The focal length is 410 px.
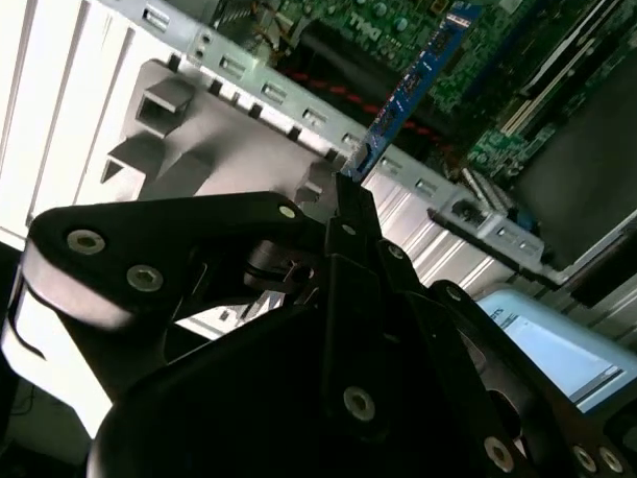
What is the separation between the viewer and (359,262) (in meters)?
0.111

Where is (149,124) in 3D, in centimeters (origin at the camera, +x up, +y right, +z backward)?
(9.5, -14.0, -33.9)

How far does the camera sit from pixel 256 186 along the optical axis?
0.401m

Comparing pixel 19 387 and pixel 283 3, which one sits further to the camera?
pixel 19 387

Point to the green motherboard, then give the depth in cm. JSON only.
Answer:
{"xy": [402, 16], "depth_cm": 30.7}

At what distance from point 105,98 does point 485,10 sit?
328 millimetres

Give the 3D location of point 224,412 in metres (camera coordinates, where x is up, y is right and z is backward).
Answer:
(-0.026, -0.014, -0.062)

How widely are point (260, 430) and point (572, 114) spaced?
374mm

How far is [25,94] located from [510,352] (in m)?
0.447

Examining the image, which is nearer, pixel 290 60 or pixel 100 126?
pixel 290 60

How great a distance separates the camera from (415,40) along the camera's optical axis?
1.032 feet

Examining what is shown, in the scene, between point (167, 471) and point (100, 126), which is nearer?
point (167, 471)

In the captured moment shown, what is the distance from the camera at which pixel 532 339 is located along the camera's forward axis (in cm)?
46.3

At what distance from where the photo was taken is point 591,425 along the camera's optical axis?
0.307ft

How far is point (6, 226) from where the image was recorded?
18.03 inches

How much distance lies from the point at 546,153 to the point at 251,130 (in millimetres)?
256

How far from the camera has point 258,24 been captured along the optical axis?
0.266m

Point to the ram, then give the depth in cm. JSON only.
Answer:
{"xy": [413, 84], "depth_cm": 16.8}

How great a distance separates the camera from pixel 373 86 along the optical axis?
0.650 feet
